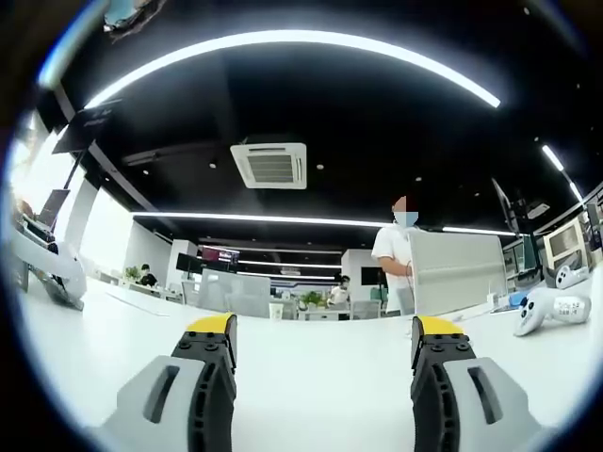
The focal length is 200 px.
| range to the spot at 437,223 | 3.88m |
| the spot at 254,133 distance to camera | 2.14m |
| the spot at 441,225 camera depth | 3.95m |
